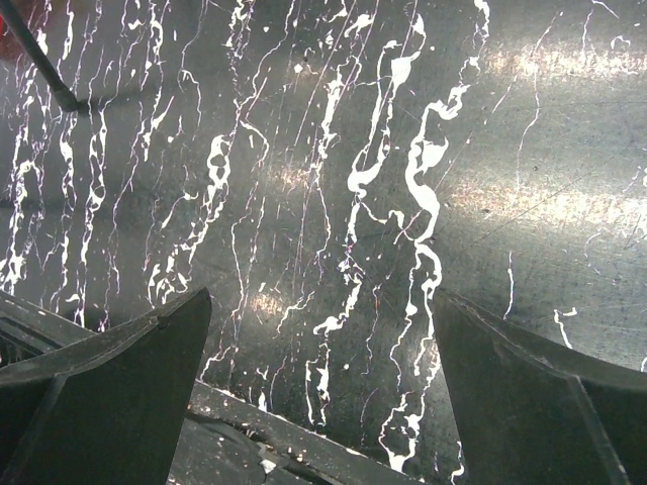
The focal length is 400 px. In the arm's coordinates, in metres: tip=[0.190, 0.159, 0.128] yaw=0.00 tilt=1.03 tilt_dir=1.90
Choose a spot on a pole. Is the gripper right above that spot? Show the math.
Pole: at (66, 100)
Where the gripper would land: (406, 291)
Error right in the image ≈ -0.347 m
Error up in the image ≈ 0.188 m
Image right, in the arm's axes = (cos(yaw), sin(yaw)) = (cos(0.00), sin(0.00)) = (1.000, 0.000)
Image up, in the arm's axes = (-sin(yaw), cos(yaw)) = (0.000, 1.000)
Move = error right × image right + error up × image up = -0.347 × (1.000, 0.000) + 0.188 × (0.000, 1.000) = (-0.347, 0.188) m
Target = tip + move = (0.190, 0.159) + (-0.347, 0.188) = (-0.157, 0.347) m
Distance to move = √((-0.347)² + 0.188²) = 0.395 m
Lined up (within 0.02 m)? 0.395 ≥ 0.02, so no
